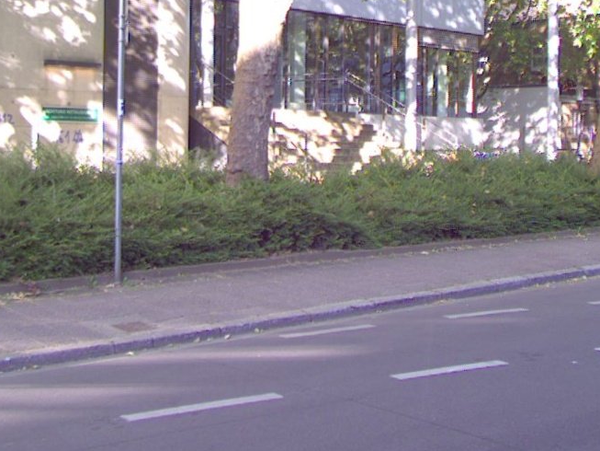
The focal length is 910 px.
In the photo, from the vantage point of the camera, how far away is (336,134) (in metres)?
22.1

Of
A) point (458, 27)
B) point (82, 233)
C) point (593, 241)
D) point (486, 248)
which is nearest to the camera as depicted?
point (82, 233)

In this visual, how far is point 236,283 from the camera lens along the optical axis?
944 cm

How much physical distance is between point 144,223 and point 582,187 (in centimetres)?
907

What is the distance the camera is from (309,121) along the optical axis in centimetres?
2237

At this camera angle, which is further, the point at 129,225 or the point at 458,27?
the point at 458,27

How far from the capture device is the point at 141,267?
9629mm

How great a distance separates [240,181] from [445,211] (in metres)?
3.38

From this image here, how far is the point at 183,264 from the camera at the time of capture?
9.97m

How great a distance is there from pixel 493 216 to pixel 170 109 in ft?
26.9

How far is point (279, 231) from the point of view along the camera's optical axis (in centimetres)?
1124

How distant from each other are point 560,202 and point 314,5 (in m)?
15.1

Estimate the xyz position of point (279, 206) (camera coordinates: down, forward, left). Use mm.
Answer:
(-229, 11170, 252)

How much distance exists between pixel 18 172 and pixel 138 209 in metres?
1.38

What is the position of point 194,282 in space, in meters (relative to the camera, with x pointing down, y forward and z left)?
(0.55, 9.41, 1.10)

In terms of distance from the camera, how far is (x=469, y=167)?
1639 cm

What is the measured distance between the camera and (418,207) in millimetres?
13014

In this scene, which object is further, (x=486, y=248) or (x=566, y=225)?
(x=566, y=225)

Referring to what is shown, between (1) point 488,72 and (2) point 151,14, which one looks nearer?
(2) point 151,14

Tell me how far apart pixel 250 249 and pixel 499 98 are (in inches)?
1435

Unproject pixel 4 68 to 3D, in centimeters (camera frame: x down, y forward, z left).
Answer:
(-283, 1668, 557)

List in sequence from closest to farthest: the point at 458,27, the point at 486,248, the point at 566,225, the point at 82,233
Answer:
the point at 82,233 < the point at 486,248 < the point at 566,225 < the point at 458,27

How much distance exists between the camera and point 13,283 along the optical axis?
861 centimetres
